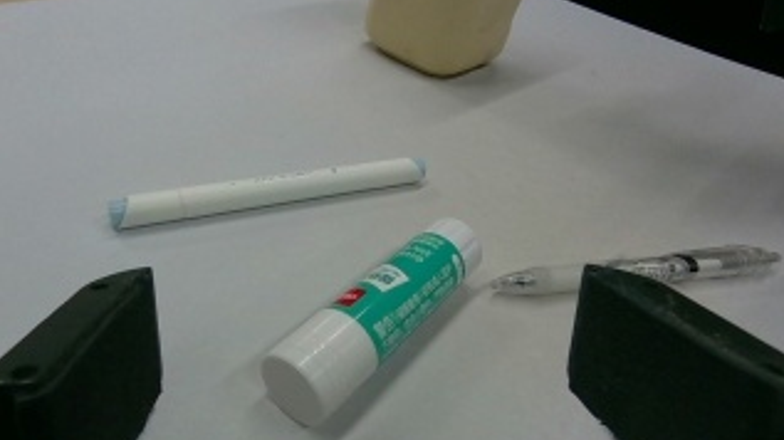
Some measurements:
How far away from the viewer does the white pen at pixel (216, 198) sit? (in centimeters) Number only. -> 22.5
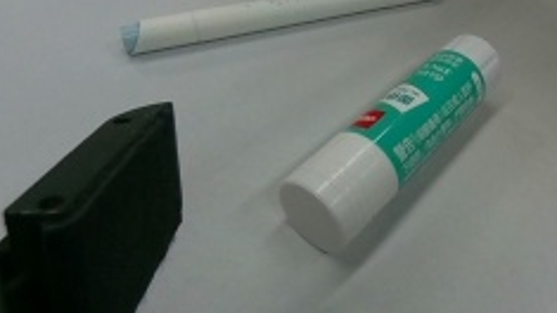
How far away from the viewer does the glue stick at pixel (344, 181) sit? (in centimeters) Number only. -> 14.5
